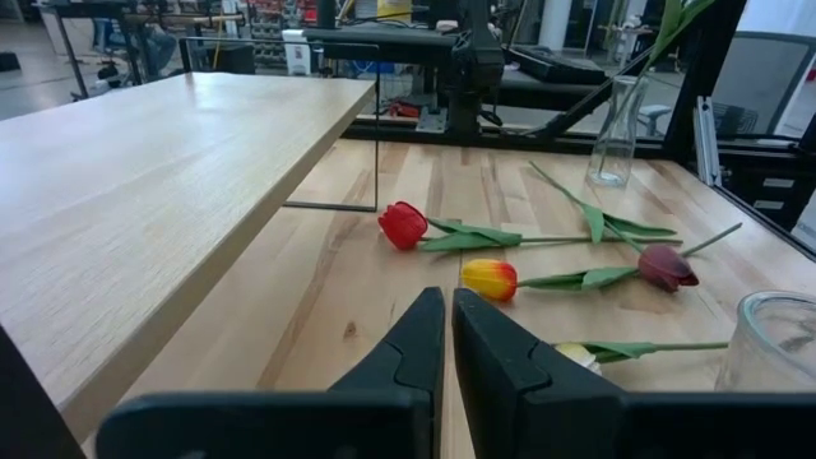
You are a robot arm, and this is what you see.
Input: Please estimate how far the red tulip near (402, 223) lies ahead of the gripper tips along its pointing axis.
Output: 11.3 in
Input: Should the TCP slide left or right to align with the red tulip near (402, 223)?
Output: Left
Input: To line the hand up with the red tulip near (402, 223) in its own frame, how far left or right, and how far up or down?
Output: Left 0.8 in; down 2.9 in
